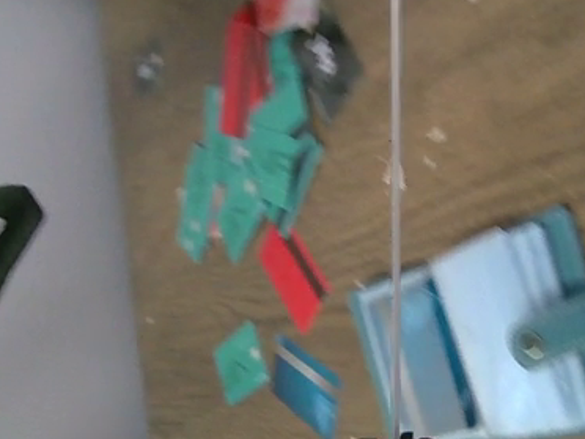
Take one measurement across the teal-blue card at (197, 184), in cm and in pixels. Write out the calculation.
True span: about 11.1 cm
Edges: (191, 256), (201, 145)
Apparent span = sqrt((201 - 191)^2 + (256 - 145)^2) = 111 px
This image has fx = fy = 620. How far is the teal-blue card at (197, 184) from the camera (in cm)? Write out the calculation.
Distance = focal length * true span / apparent span = 620 * 11.1 / 111 = 62.0 cm
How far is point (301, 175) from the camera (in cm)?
45.1
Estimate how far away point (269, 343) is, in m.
0.504
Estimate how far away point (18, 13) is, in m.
0.775
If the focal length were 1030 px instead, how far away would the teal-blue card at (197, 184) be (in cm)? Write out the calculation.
Distance = focal length * true span / apparent span = 1030 * 11.1 / 111 = 103.0 cm
